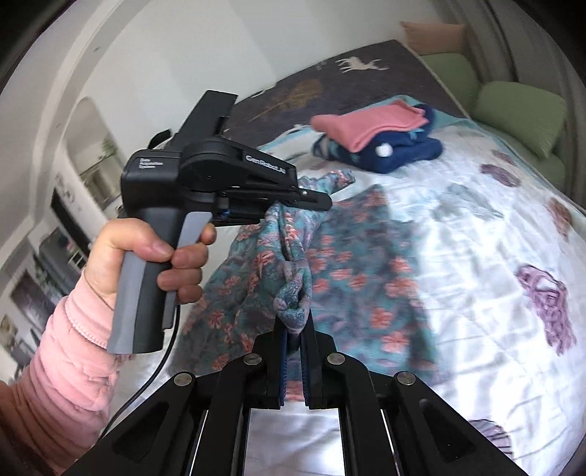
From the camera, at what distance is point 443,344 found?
12.9 centimetres

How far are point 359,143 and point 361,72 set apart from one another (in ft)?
2.964

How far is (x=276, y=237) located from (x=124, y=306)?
11.4 centimetres

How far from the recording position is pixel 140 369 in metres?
0.244

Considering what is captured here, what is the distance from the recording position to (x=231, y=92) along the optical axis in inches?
44.46

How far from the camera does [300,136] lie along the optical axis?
2.788 feet

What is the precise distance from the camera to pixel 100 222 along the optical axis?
2149 millimetres

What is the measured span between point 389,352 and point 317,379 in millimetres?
93

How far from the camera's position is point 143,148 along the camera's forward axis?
1425 millimetres

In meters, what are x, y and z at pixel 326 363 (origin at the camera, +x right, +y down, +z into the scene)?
(0.012, 0.041, 0.081)

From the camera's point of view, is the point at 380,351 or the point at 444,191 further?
the point at 444,191

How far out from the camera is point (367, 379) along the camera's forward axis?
70mm

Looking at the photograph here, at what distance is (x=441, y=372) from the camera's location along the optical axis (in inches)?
4.57

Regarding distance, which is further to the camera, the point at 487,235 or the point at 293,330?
the point at 487,235

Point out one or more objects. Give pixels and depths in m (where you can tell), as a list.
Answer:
- bed [476, 227]: 0.191 m
- teal floral garment [340, 256]: 0.233 m
- pink sleeve [70, 351]

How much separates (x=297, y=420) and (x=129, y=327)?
0.129 m

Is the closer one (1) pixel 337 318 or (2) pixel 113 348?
(2) pixel 113 348

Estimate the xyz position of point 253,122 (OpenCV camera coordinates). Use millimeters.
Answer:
(-223, -743, 1071)
